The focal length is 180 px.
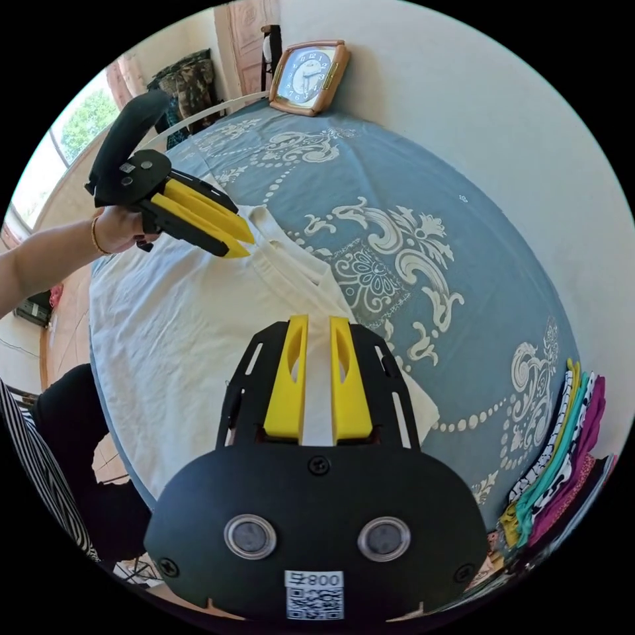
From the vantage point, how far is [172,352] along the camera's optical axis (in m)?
0.234

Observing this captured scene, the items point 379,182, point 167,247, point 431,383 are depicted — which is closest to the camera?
point 431,383

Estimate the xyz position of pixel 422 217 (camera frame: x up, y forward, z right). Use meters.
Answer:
(0.210, 0.301, 0.213)

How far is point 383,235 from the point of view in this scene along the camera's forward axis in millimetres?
289

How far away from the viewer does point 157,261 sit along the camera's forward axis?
0.864 feet

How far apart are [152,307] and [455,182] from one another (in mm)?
773

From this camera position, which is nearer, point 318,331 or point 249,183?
point 318,331

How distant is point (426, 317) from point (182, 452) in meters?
0.422

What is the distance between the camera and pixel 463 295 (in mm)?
258

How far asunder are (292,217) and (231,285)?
0.164 meters

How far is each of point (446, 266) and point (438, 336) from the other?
0.429 ft

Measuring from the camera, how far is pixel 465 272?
0.269 meters

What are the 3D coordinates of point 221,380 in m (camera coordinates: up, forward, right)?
(-0.079, 0.222, -0.127)

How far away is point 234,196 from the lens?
32.9 centimetres

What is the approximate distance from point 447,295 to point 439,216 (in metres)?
0.189

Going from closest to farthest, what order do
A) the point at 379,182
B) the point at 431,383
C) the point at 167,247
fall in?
the point at 431,383 < the point at 167,247 < the point at 379,182

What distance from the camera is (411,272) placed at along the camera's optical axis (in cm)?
27.0

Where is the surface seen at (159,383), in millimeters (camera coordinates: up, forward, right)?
(-97, 220, -249)

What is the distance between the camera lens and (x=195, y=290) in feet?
0.844

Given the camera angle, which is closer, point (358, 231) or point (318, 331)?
point (318, 331)

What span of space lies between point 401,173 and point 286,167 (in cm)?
28.4

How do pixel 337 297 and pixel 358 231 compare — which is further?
pixel 358 231

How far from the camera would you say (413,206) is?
30.9cm
